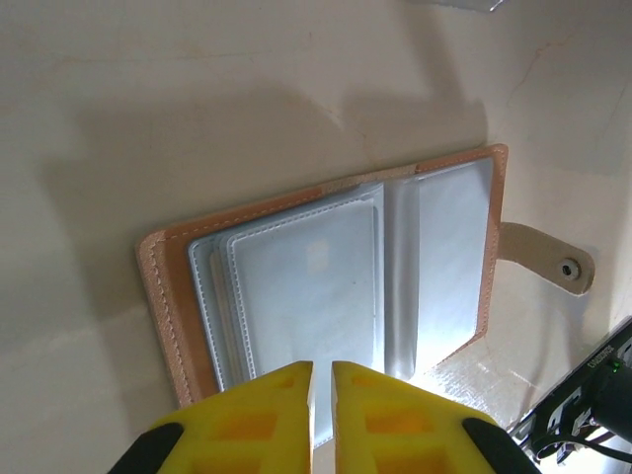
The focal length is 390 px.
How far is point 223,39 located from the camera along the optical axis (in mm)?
100

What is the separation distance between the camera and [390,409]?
0.070 metres

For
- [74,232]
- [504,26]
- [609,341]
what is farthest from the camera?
[609,341]

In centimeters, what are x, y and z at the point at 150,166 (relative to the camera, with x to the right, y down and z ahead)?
(-4.2, -1.8, 9.9)

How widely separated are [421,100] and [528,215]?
11.4 centimetres

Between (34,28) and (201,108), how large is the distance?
0.037 metres

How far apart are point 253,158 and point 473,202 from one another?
0.110 meters

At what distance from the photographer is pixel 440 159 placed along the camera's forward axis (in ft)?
0.517

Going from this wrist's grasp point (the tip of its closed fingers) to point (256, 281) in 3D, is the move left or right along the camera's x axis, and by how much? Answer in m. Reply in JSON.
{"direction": "left", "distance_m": 0.019}

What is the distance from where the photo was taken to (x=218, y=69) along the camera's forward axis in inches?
3.99

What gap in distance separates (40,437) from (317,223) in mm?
95

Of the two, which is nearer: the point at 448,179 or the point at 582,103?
the point at 448,179

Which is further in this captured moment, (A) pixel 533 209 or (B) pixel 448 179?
(A) pixel 533 209

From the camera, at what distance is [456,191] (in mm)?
166

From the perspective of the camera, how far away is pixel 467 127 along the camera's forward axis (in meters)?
0.165

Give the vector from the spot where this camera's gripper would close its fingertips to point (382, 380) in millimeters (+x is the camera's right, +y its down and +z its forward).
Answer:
(12, -5, -15)

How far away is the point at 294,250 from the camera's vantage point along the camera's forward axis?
0.116 m

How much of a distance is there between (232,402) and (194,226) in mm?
52

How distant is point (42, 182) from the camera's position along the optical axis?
0.087 m

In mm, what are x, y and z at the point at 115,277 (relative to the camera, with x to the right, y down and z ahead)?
(-53, 11, 102)

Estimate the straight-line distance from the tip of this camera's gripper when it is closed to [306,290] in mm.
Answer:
34

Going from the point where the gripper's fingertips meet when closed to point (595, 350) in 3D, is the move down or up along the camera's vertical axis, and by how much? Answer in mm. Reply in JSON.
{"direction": "down", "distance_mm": 73}

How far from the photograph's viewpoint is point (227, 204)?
0.374 feet

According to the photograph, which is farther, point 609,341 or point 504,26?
point 609,341

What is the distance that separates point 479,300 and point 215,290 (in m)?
0.148

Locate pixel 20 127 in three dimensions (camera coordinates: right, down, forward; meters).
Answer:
(-0.063, -0.023, 0.082)

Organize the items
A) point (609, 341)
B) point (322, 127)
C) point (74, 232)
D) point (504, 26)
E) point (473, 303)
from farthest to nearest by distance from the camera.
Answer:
point (609, 341), point (473, 303), point (504, 26), point (322, 127), point (74, 232)
